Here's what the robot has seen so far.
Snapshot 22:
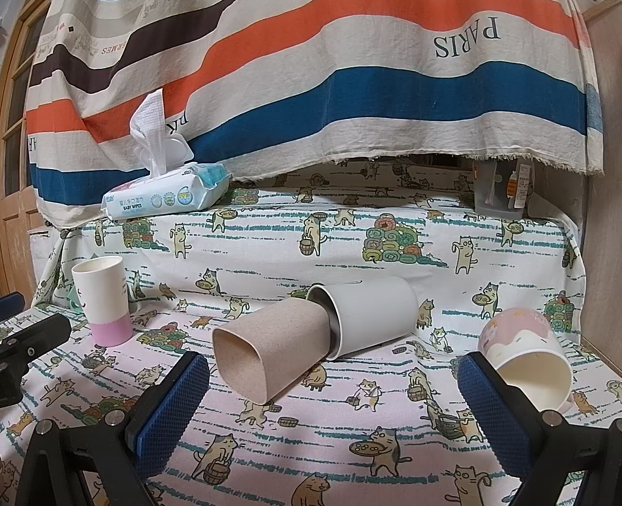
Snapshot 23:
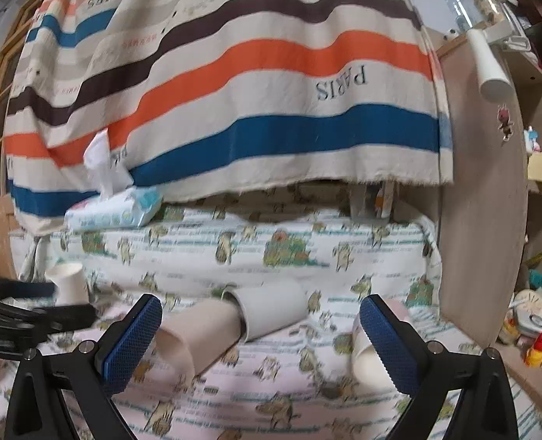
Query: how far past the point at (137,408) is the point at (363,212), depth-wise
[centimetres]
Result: 22.6 cm
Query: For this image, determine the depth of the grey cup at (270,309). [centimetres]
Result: 30.5 cm
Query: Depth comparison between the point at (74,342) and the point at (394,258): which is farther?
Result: the point at (394,258)
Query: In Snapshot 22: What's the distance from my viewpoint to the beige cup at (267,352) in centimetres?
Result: 23.0 cm
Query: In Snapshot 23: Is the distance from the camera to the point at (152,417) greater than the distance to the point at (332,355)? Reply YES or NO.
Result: NO
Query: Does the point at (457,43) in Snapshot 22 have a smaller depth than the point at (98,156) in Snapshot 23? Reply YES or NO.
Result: YES
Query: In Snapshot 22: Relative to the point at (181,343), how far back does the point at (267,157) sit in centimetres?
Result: 9.6 cm
